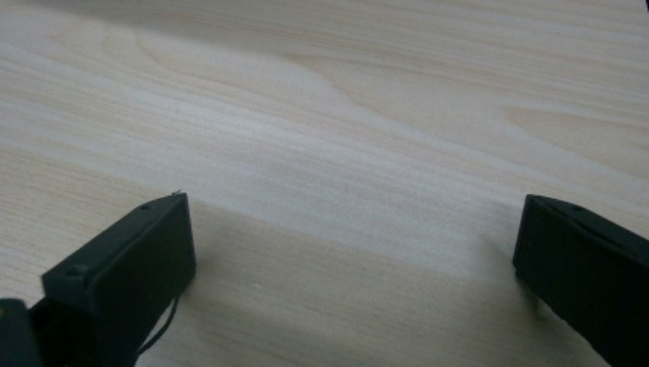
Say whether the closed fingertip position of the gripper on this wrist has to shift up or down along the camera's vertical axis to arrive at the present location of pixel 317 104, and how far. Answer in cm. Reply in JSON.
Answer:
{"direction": "up", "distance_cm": 3.6}

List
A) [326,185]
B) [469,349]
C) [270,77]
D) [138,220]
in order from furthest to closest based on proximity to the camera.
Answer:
[270,77] → [326,185] → [469,349] → [138,220]

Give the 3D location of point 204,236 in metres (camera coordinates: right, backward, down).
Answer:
(-0.037, -0.102, 0.016)

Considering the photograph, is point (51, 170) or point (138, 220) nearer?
point (138, 220)

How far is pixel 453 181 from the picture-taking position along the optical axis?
111mm

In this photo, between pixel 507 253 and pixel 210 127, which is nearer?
pixel 507 253

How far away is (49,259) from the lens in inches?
3.88

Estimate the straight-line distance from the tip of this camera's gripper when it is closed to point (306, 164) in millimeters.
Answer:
20

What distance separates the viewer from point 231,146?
0.383 ft

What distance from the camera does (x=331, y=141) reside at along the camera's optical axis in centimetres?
11.8

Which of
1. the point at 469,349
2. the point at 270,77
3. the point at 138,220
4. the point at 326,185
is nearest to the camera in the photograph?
the point at 138,220

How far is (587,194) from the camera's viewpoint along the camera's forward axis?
10.8cm

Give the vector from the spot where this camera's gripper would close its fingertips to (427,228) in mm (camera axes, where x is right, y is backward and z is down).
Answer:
(23, 9, 8)

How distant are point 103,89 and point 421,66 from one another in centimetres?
12.6

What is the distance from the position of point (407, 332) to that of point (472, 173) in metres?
0.056

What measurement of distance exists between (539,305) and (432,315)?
3.1 centimetres

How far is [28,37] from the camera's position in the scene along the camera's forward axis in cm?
14.2

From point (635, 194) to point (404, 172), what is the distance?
76 mm

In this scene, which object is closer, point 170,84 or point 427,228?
point 427,228

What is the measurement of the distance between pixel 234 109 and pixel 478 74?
0.318 feet

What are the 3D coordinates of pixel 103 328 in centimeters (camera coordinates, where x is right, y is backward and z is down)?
(-3.6, -5.4, 2.4)

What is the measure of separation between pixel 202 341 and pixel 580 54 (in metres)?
0.177

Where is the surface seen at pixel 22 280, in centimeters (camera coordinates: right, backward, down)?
(-8.7, -9.6, 2.8)

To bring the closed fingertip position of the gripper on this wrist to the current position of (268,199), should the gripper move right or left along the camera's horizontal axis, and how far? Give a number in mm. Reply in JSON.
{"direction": "left", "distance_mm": 27}

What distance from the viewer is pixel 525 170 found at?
11.2 centimetres

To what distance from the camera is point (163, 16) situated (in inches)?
5.85

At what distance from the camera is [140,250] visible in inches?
2.46
